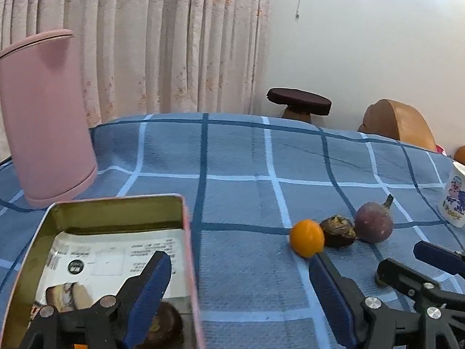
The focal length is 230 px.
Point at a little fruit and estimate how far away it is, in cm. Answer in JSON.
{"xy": [306, 237], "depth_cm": 21.7}
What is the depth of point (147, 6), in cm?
79.4
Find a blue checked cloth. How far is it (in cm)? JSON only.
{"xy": [249, 176], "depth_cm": 34.2}
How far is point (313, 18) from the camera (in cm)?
183.0
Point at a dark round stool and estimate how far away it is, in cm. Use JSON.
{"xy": [302, 103], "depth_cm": 189.0}
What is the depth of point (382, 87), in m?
1.936
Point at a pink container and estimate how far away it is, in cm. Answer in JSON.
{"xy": [44, 157], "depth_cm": 21.6}
